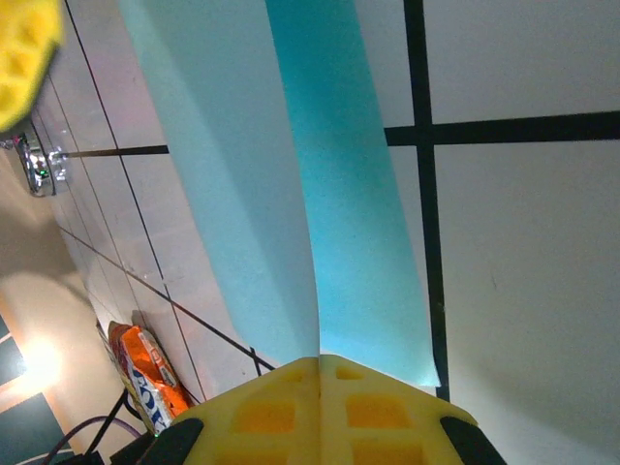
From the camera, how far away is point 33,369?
0.617 metres

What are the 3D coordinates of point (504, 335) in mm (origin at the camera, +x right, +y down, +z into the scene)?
(41, 21, 79)

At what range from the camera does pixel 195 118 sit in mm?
142

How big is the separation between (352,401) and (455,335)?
33 mm

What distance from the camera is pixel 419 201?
0.270ft

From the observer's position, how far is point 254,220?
13.8cm

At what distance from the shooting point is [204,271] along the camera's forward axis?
0.191m

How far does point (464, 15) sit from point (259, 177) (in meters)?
0.078

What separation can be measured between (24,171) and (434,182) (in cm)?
48.4

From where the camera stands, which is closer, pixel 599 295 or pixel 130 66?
pixel 599 295

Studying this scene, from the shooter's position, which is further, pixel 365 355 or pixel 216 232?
pixel 216 232

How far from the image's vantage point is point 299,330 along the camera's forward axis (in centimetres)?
14.3

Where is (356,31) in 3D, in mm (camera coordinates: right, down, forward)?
(10, -42, 78)

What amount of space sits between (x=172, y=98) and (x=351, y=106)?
0.092 meters

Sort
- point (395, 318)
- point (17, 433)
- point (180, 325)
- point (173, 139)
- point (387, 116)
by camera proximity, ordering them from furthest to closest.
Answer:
point (17, 433), point (180, 325), point (173, 139), point (395, 318), point (387, 116)

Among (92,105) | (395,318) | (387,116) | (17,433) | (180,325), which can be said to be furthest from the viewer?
(17,433)

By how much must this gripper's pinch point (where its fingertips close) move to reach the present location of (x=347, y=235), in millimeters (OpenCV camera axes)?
(8, -35, 9)

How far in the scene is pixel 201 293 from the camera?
0.678ft

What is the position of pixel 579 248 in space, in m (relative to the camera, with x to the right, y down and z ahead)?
(0.045, 0.002, 0.063)

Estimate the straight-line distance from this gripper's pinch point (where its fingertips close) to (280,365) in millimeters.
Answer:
79

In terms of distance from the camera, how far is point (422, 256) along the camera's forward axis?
0.087 meters

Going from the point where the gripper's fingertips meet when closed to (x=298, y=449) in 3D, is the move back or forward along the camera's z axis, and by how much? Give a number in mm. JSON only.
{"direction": "back", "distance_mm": 38}

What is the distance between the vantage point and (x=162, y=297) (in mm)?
270

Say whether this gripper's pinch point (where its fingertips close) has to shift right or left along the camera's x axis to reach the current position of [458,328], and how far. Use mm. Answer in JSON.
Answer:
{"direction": "right", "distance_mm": 32}

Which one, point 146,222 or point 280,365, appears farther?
point 146,222

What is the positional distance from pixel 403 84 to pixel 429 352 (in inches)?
2.53

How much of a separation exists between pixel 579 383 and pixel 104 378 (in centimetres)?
79.1
